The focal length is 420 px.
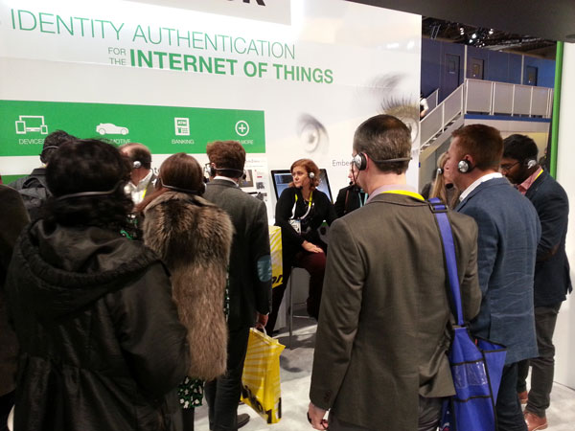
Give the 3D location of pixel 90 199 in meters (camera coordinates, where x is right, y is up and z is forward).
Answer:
(-0.53, 0.04, 1.14)

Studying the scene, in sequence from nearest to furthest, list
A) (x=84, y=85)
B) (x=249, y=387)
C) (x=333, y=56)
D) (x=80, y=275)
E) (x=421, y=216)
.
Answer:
(x=80, y=275) → (x=421, y=216) → (x=249, y=387) → (x=84, y=85) → (x=333, y=56)

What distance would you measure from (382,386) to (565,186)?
2.65 m

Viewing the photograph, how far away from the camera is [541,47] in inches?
642

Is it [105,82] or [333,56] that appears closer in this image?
[105,82]

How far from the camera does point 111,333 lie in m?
1.12

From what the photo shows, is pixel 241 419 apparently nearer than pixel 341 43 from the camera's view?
Yes

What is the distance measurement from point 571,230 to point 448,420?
7.46 feet

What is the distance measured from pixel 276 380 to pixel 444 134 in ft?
34.1

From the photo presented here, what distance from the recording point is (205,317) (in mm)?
1788

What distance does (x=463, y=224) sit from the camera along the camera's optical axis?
1458 millimetres

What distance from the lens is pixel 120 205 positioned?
3.93ft

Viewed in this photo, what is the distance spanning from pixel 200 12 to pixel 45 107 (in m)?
1.80

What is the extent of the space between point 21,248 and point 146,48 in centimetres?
352

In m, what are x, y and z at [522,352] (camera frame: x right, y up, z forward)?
(1.04, -0.61, 1.87)

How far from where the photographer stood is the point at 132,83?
163 inches

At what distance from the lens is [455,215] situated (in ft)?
4.84

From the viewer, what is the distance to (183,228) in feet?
5.78

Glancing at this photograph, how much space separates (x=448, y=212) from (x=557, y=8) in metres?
1.35

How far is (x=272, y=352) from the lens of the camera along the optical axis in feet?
7.50

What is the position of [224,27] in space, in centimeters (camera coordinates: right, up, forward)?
(-67, 201, 452)

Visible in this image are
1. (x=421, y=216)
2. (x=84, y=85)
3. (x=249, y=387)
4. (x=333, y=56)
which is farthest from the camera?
(x=333, y=56)

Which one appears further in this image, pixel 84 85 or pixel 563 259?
pixel 84 85
